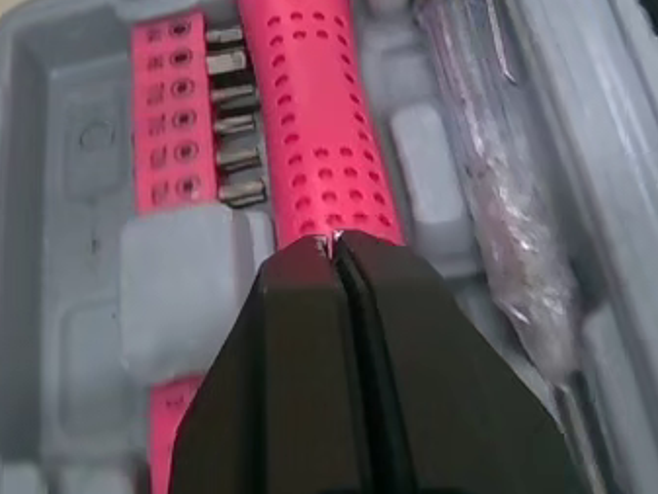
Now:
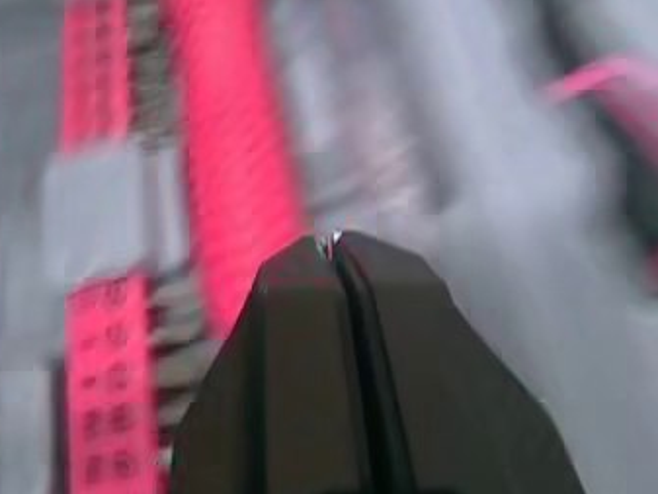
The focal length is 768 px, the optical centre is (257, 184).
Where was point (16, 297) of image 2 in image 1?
[82, 373]
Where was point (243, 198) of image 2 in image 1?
hidden
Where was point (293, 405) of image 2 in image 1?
on the gripper
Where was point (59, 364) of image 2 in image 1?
[136, 462]
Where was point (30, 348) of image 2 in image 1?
[99, 436]
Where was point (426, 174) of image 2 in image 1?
[565, 263]
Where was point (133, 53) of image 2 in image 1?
[218, 95]
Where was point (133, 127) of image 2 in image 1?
[221, 186]
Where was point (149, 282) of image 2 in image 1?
hidden
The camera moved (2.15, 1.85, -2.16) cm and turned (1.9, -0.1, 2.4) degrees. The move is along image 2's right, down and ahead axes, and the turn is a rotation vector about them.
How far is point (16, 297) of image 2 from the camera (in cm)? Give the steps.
In image 1: (82, 373)
Lens distortion: small
With the camera's turn undone = (82, 373) rotated by (-1.9, 0.1, -2.4) degrees = (91, 407)
Disparity in y = 407 − 297 = 110 px
Pixels from centre = 407 − 184 = 223 px
Depth = (focal length × move down − pixels from centre × move ahead) ÷ disparity = (768 × 1.85 − 223 × (-2.16)) ÷ 110 = (1420.8 − (-481.68)) ÷ 110 = 1902.48 ÷ 110 = 17.3 cm
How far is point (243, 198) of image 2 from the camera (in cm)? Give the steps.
In image 1: hidden, so can't triangulate
Depth by eye ≈ 15.6 cm
